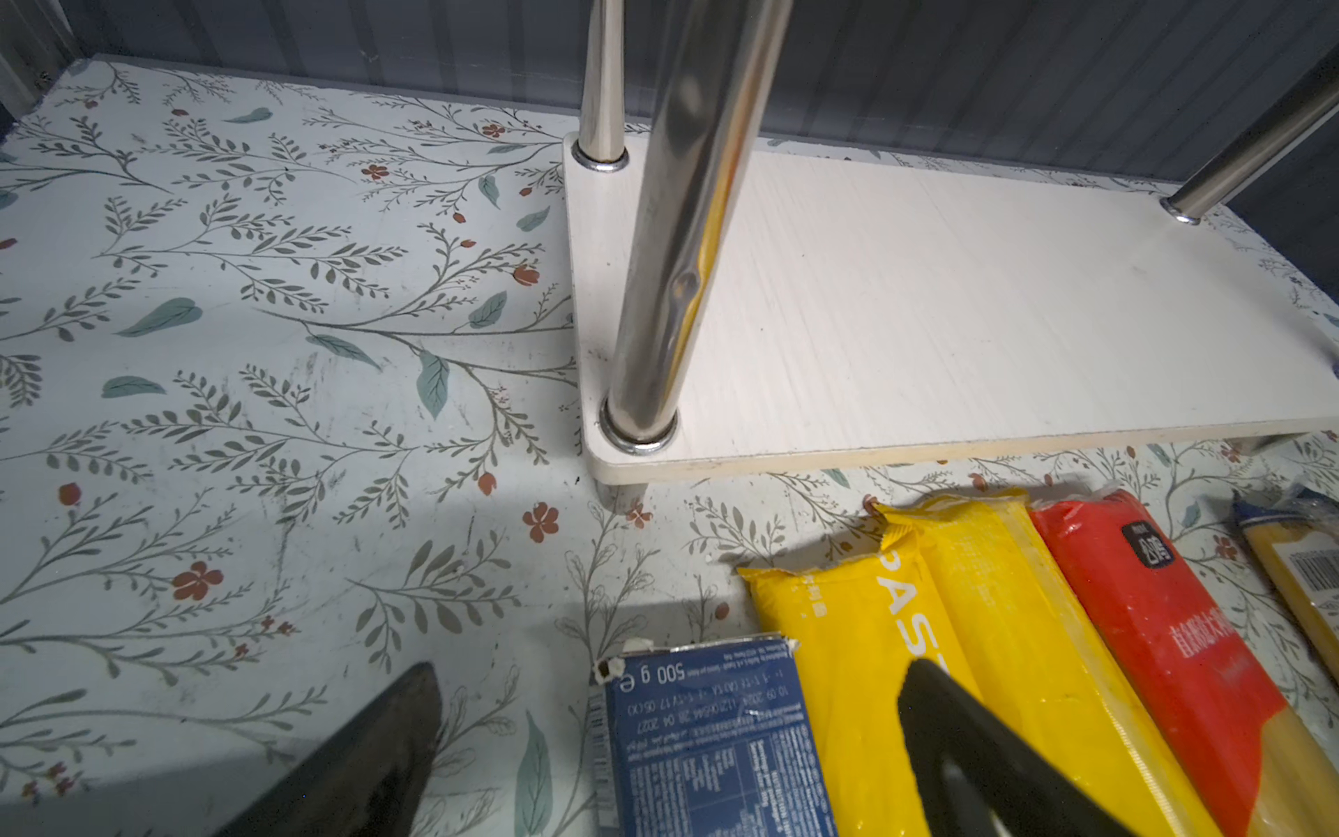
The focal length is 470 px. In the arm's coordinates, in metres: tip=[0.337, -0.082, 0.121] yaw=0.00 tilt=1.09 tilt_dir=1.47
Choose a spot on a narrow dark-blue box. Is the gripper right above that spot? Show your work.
Narrow dark-blue box: pixel (699, 716)
Spot straight below the gripper: (627, 716)
Error right in the image ≈ 0.025 m
Error up in the image ≈ 0.001 m
Image right, in the arm's axes = (cos(yaw), sin(yaw)) = (cos(0.00), sin(0.00)) = (1.000, 0.000)
Image up, in the arm's axes = (-sin(yaw), cos(yaw)) = (0.000, 1.000)
Move = error right × image right + error up × image up = 0.025 × (1.000, 0.000) + 0.001 × (0.000, 1.000) = (0.025, 0.001) m
Target = tip + move = (0.337, -0.082) + (0.025, 0.001) = (0.362, -0.081) m
Length of the move = √(0.025² + 0.001²) = 0.025 m
Lined up (within 0.02 m)? 0.025 ≥ 0.02, so no
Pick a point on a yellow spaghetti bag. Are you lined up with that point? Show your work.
Yellow spaghetti bag: pixel (862, 612)
Spot straight below the gripper: (627, 716)
Error right in the image ≈ 0.097 m
Error up in the image ≈ 0.037 m
Image right, in the arm's axes = (cos(yaw), sin(yaw)) = (cos(0.00), sin(0.00)) = (1.000, 0.000)
Image up, in the arm's axes = (-sin(yaw), cos(yaw)) = (0.000, 1.000)
Move = error right × image right + error up × image up = 0.097 × (1.000, 0.000) + 0.037 × (0.000, 1.000) = (0.097, 0.037) m
Target = tip + move = (0.337, -0.082) + (0.097, 0.037) = (0.434, -0.045) m
Length of the move = √(0.097² + 0.037²) = 0.104 m
Lined up (within 0.02 m)? 0.104 ≥ 0.02, so no
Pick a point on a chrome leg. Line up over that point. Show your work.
Chrome leg: pixel (718, 82)
Spot straight below the gripper: (627, 716)
Error right in the image ≈ -0.005 m (measured in the arm's xy plane; from this camera angle, the point appears right of the landing spot)
Error up in the image ≈ 0.075 m
Image right, in the arm's axes = (cos(yaw), sin(yaw)) = (cos(0.00), sin(0.00)) = (1.000, 0.000)
Image up, in the arm's axes = (-sin(yaw), cos(yaw)) = (0.000, 1.000)
Move = error right × image right + error up × image up = -0.005 × (1.000, 0.000) + 0.075 × (0.000, 1.000) = (-0.005, 0.075) m
Target = tip + move = (0.337, -0.082) + (-0.005, 0.075) = (0.332, -0.007) m
Length of the move = √((-0.005)² + 0.075²) = 0.075 m
Lined up before moving (within 0.02 m)? 0.075 ≥ 0.02, so no
